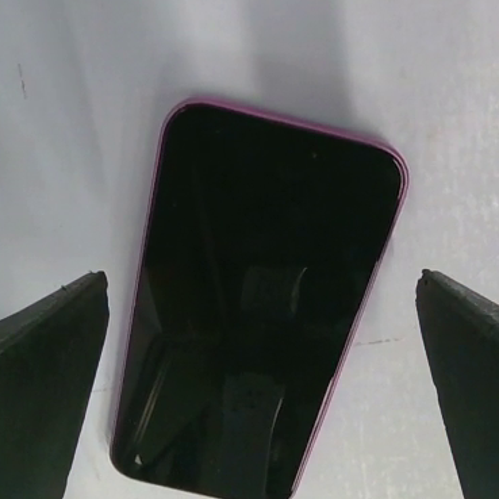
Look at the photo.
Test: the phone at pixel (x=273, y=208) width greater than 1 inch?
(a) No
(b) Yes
(b)
